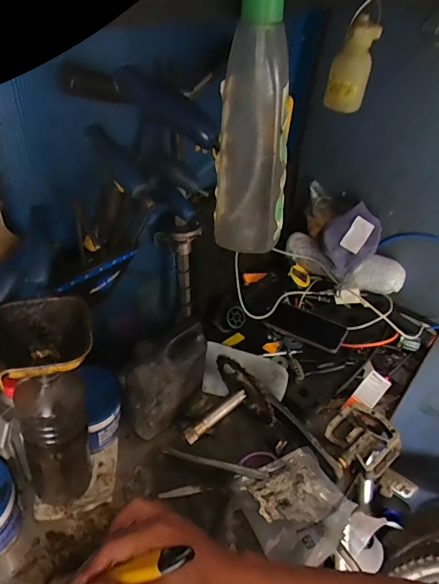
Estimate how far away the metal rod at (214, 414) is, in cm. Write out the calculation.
Endpoints: (185, 439), (244, 391)
Real size ≈ 11.9 cm
Size in pixels = √((244 − 185)² + (439 − 391)²) = 76 px
Focal length ≈ 420 px
Distance = focal length × real size ÷ size in pixels = 420 × 11.9 ÷ 76 = 65.8 cm
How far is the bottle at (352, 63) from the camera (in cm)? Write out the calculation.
Endpoints: (366, 14), (337, 112)
Real size ≈ 10.8 cm
Size in pixels = √((366 − 337)² + (112 − 14)²) = 102 px
Distance = focal length × real size ÷ size in pixels = 420 × 10.8 ÷ 102 = 44.5 cm
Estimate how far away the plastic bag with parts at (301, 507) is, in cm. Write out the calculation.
Endpoints: (270, 463), (323, 563)
Real size ≈ 16.1 cm
Size in pixels = √((323 − 270)² + (563 − 463)²) = 113 px
Distance = focal length × real size ÷ size in pixels = 420 × 16.1 ÷ 113 = 59.8 cm
